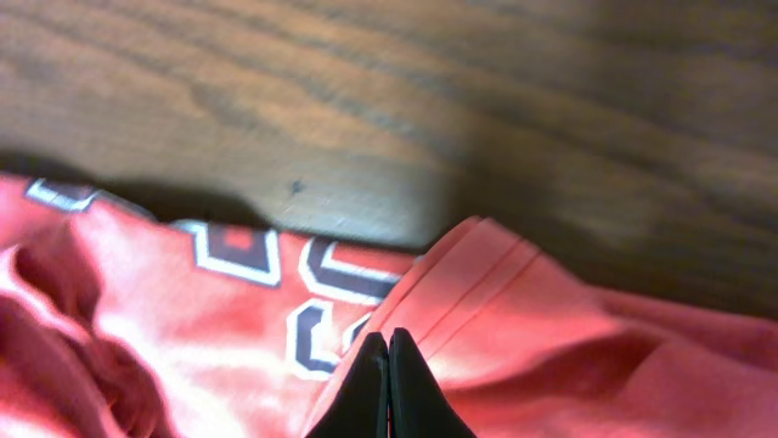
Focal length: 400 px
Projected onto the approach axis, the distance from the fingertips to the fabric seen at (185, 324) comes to 0.036 meters.
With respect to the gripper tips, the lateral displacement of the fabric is 0.069 meters to the left.
